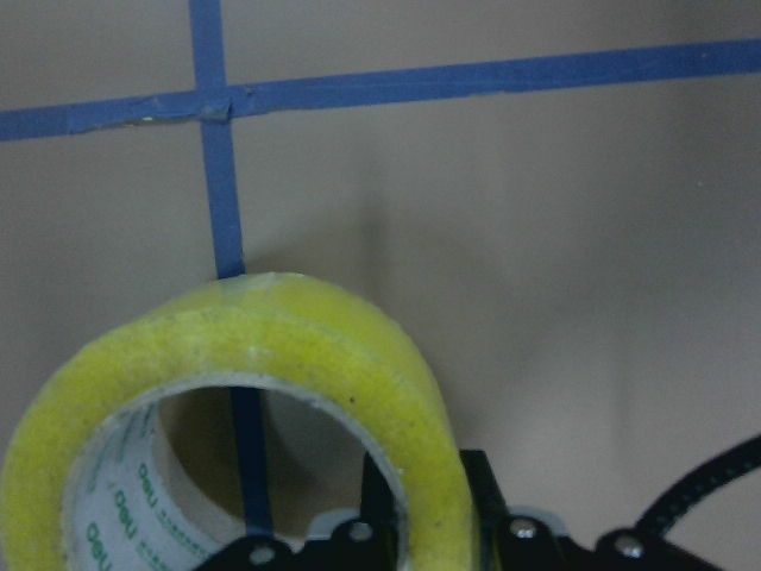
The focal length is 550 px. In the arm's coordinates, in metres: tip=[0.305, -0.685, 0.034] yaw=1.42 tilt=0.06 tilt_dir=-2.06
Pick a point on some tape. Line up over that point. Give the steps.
Tape: at (86, 502)
Spot straight below the gripper: (424, 486)
Error right in the picture ≈ -0.084 m
Error up in the picture ≈ 0.007 m, ignoring height (the point only appears below the landing spot because of the viewpoint)
Picture right, in the arm's axes = (cos(yaw), sin(yaw)) = (cos(1.42), sin(1.42)) = (0.150, 0.989)
Picture up, in the arm's axes = (-sin(yaw), cos(yaw)) = (-0.989, 0.150)
Move = error right × picture right + error up × picture up = -0.084 × (0.150, 0.989) + 0.007 × (-0.989, 0.150) = (-0.020, -0.082) m
Goal = tip + move = (0.305, -0.685) + (-0.020, -0.082) = (0.285, -0.767) m
Distance to move = √((-0.020)² + (-0.082)²) = 0.084 m
Lined up to begin with (within 0.02 m)? 0.084 ≥ 0.02, so no
